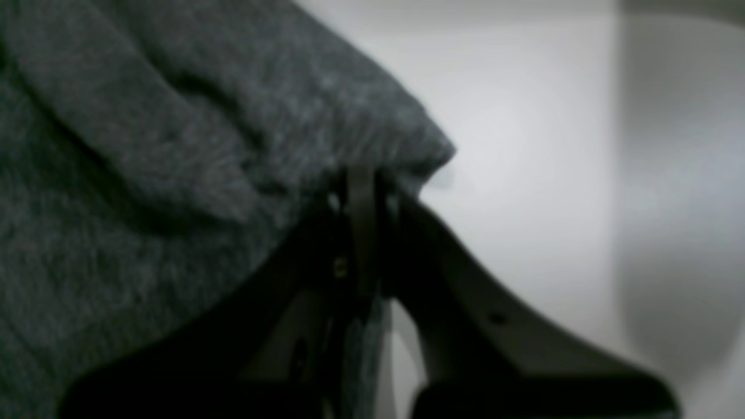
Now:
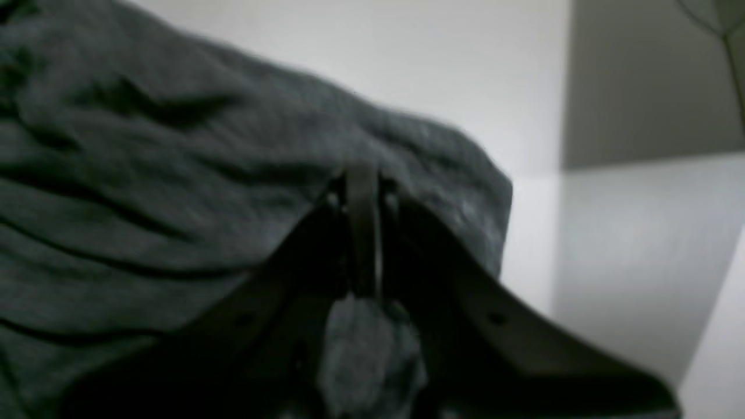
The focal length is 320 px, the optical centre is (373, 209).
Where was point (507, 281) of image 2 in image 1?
[580, 147]
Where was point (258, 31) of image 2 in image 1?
out of view
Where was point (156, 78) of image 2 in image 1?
out of view
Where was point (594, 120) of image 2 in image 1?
out of view
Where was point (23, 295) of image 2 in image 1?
out of view
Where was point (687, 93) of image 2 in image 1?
out of view
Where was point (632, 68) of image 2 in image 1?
out of view
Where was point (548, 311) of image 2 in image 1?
[635, 188]
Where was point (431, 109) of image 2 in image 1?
out of view
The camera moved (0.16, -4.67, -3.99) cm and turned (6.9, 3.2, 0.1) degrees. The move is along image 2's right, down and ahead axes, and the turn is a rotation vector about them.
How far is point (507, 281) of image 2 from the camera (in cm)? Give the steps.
Same point in image 1: (580, 147)
Lens distortion: small
Without the rotation = (580, 147) rotated by (-6.9, -3.2, -0.1) degrees = (553, 187)
Parallax in y = 187 − 281 = -94 px
Pixels from centre = 187 − 209 = -22 px
Depth = (focal length × move down − pixels from centre × move ahead) ÷ parallax = (320 × (-4.67) − (-22) × (-3.99)) ÷ (-94) = (-1494.4 − 87.78) ÷ (-94) = -1582.18 ÷ (-94) = 16.8 cm
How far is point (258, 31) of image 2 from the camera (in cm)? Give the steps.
Same point in image 1: out of view, so can't triangulate
Depth ≈ 18.2 cm
